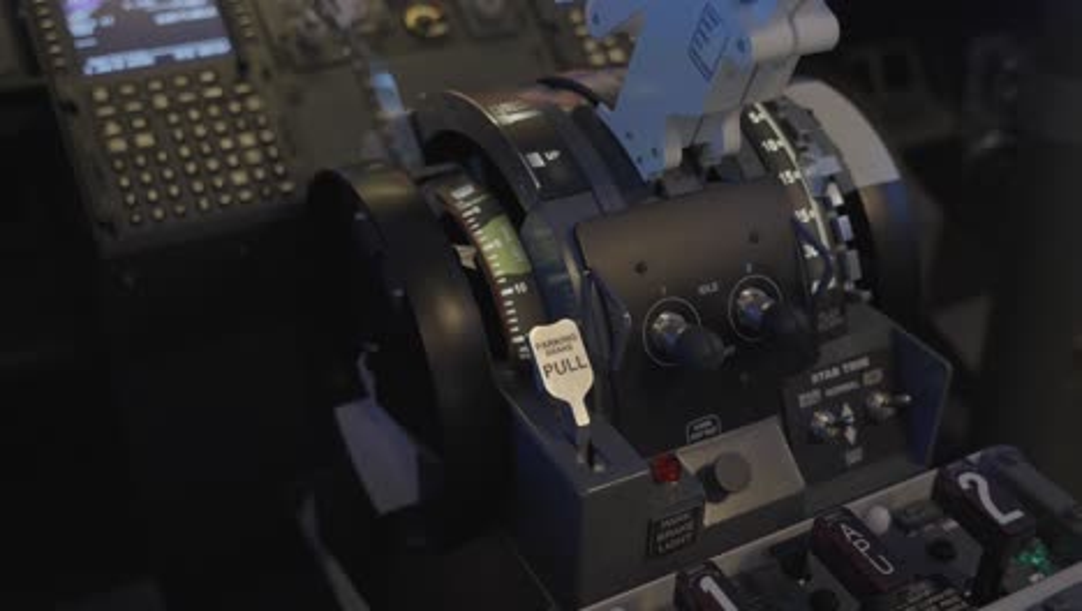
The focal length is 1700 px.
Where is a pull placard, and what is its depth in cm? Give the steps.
Location: (562, 366)
Opposite edges: (549, 325), (583, 427)
Apparent size = sqrt((583 - 549)**2 + (427 - 325)**2) = 108 px
True size ~ 6.0 cm
Distance = focal length * true size / apparent size = 1700 * 6.0 / 108 = 94.4 cm
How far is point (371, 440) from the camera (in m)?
1.127
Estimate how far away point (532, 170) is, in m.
1.025
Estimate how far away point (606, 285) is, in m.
0.985
